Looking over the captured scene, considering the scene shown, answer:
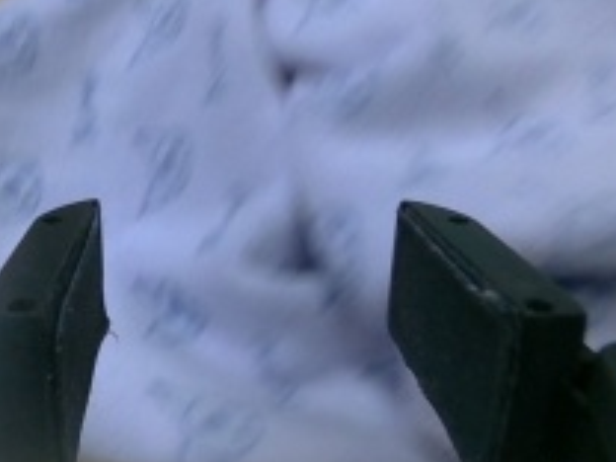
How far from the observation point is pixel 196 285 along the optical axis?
0.179 meters

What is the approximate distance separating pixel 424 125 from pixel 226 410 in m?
0.104

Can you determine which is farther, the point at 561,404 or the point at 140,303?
the point at 140,303

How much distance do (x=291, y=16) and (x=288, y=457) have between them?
0.148 metres

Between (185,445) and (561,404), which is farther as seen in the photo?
(185,445)

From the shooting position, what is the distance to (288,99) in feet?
0.691

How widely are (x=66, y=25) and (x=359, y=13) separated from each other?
0.333ft

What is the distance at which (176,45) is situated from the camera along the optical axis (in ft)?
0.704

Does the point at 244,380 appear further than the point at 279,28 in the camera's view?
No

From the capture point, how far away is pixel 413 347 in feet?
0.320

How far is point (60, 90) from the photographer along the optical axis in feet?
0.693

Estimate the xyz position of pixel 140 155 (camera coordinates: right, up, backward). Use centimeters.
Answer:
(-5.5, 2.5, -20.3)

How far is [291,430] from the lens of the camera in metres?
0.159

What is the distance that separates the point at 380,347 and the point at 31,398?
0.115m

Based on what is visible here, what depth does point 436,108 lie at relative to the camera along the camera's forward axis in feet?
0.676

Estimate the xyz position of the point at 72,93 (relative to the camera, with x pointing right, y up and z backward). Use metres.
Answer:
(-0.082, 0.048, -0.212)

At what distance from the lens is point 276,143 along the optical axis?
0.660 feet
